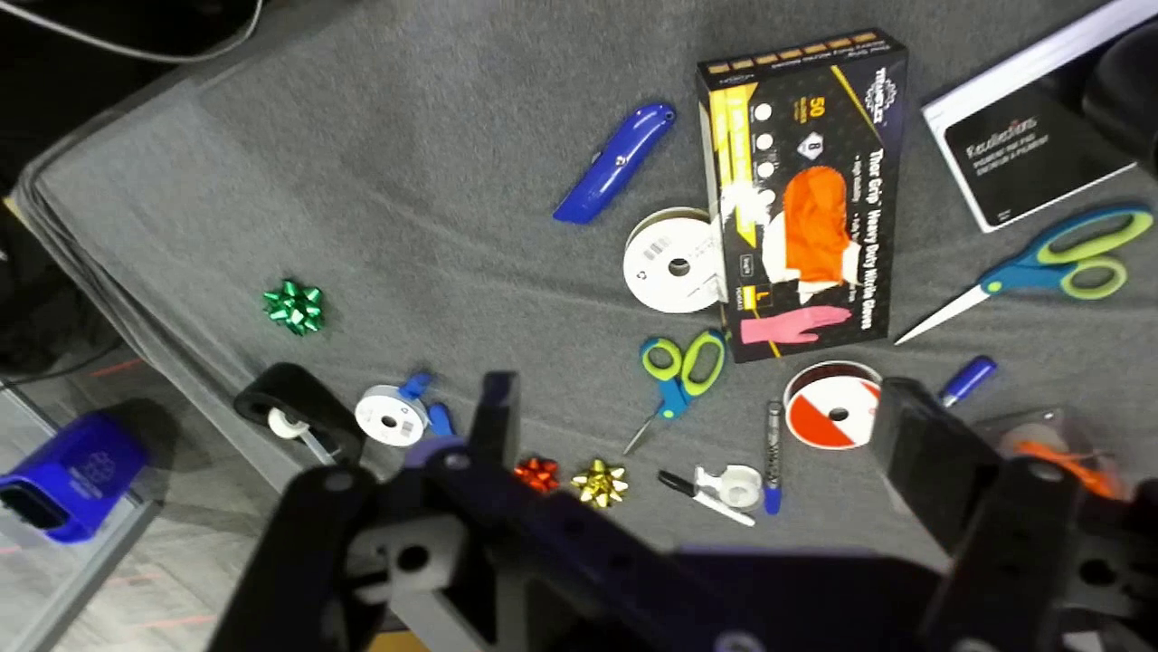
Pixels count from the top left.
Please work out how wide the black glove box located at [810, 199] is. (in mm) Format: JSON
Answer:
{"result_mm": 138}
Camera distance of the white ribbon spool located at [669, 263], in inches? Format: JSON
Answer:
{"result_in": 24.0}
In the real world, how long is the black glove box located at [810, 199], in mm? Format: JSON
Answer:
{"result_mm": 246}
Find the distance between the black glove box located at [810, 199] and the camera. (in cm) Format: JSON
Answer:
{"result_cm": 49.3}
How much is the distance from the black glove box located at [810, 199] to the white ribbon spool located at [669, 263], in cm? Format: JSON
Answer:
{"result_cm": 15.2}
